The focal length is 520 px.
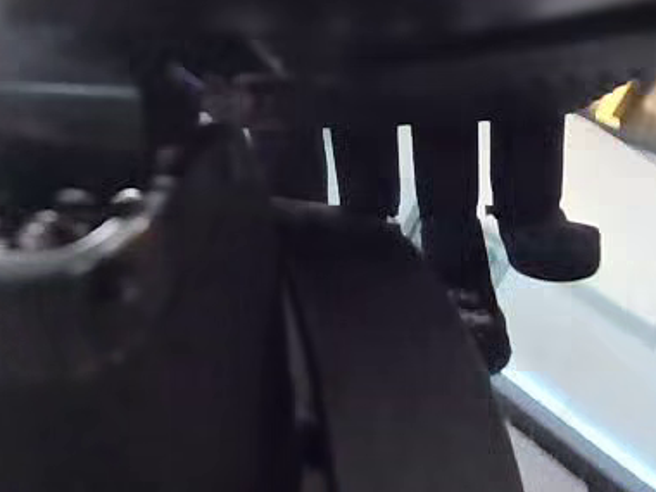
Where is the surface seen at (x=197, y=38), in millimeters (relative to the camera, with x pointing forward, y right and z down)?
(54, -13, -21)

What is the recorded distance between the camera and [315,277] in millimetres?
70

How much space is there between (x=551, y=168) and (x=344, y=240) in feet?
0.224

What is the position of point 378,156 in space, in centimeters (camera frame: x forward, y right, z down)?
(12.3, 1.2, -2.1)

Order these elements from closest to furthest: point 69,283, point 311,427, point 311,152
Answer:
point 69,283
point 311,427
point 311,152

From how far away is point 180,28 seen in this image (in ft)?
0.174

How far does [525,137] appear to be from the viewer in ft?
0.372

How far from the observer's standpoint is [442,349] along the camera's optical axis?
7.4cm

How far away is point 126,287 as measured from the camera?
46mm

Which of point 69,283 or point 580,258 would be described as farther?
point 580,258

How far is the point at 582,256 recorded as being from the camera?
0.398ft

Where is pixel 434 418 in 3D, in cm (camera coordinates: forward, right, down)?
(7.1, 1.5, 2.4)

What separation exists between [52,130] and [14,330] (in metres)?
0.018

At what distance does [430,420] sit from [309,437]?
17mm

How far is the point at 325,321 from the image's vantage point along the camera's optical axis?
6.7cm

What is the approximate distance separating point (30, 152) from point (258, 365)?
1.23 inches

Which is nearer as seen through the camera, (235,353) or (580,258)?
(235,353)

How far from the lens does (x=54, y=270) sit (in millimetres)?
43

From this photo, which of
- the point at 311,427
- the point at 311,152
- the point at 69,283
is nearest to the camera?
the point at 69,283

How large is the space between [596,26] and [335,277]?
4.3 cm

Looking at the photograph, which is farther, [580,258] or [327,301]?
[580,258]

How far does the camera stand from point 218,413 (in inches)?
2.23
